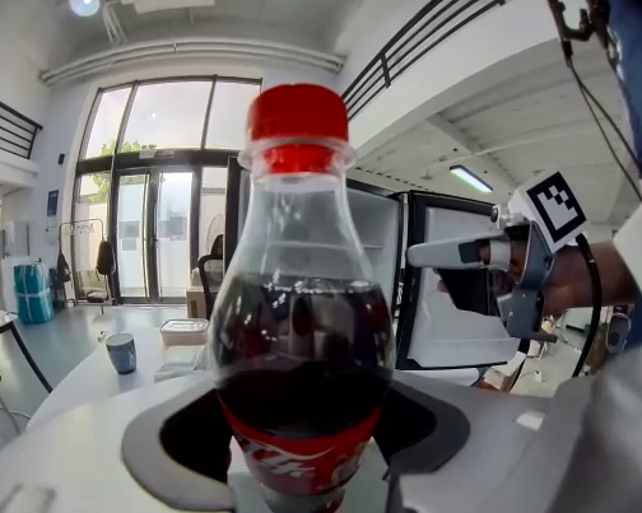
The surface at column 313, row 159 and the bottle near column 302, row 332 sit about 62 millimetres from each other.
The 3D distance between the surface at column 194, row 262 and the surface at column 358, row 126 comes to 3235 millimetres.
Measured from the camera, the surface at column 194, row 262 is 2807 millimetres away.
Of the surface at column 205, row 241 and the bottle near column 302, row 332, the one sitting further away is the surface at column 205, row 241.
The 3D distance between the surface at column 297, row 327 and the surface at column 205, row 241 comes to 3428 millimetres.
The camera sees the surface at column 313, row 159 at a depth of 69 millimetres.
The surface at column 297, row 327 has a depth from the camera of 58 millimetres.
